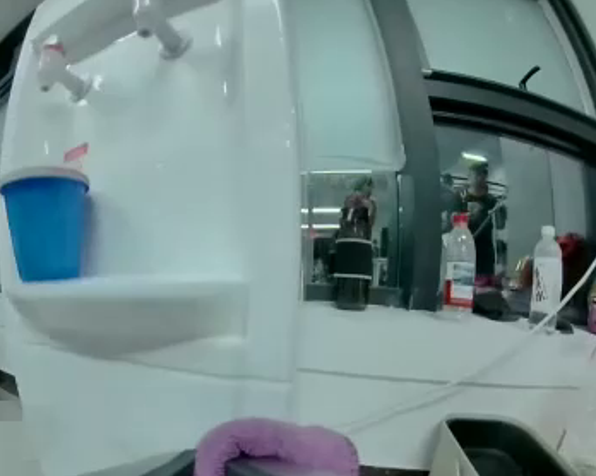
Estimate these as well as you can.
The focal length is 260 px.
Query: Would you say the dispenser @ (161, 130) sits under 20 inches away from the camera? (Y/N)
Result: Y.
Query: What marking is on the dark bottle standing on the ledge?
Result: A black band with pale edges
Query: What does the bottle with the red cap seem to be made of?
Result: It seems to be made of clear plastic.
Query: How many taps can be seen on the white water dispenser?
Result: There are two taps on the dispenser.
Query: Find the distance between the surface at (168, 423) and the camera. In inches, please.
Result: 4.8
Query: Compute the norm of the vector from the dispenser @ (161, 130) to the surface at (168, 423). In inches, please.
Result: 8.4
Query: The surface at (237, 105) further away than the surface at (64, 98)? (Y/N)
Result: N.
